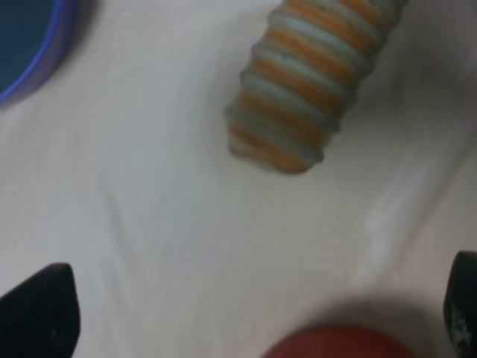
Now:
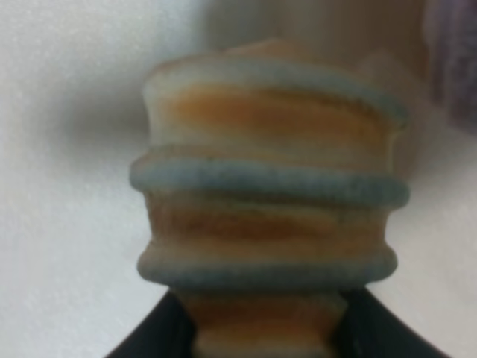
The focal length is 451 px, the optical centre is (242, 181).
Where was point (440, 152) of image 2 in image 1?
[412, 20]
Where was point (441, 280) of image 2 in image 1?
[388, 98]
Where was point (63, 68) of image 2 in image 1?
out of view
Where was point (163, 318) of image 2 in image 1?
on the gripper
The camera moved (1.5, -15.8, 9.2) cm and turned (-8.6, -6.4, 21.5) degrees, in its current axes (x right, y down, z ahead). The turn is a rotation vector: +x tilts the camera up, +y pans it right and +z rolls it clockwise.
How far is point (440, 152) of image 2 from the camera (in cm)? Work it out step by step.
In image 1: (412, 20)
Lens distortion: small
With the camera's turn undone = (412, 20) rotated by (8.6, 6.4, -21.5) degrees = (393, -139)
Shift in y = -139 - 152 = -291 px
Pixels from centre = -139 - 181 = -320 px
Depth = (focal length * move down - pixels from centre * move ahead) / shift = (451 * (-15.8) - (-320) * 9.2) / (-291) = (-7125.8 - (-2944)) / (-291) = -4181.8 / (-291) = 14.4 cm
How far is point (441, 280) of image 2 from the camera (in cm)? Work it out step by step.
In image 1: (388, 98)
Lens distortion: small
With the camera's turn undone = (388, 98) rotated by (8.6, 6.4, -21.5) degrees = (395, -41)
Shift in y = -41 - 280 = -321 px
Pixels from centre = -41 - 181 = -222 px
Depth = (focal length * move down - pixels from centre * move ahead) / shift = (451 * (-15.8) - (-222) * 9.2) / (-321) = (-7125.8 - (-2042.4)) / (-321) = -5083.4 / (-321) = 15.8 cm
